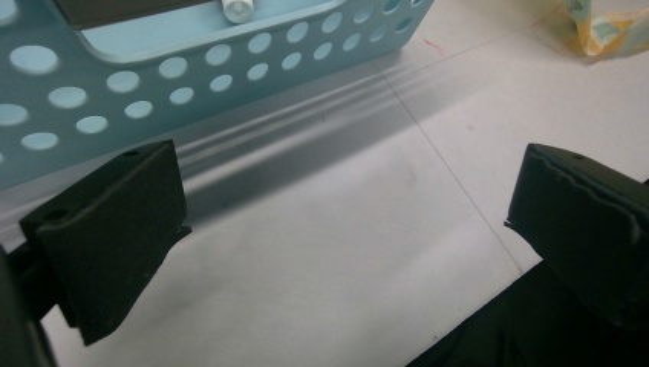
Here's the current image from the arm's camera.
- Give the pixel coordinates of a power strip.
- This photo doesn't show any power strip.
- Find the perforated blue plastic basket and give the pixel.
- (230, 61)
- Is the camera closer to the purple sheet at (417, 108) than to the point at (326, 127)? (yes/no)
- No purple sheet in view, so I can't say.
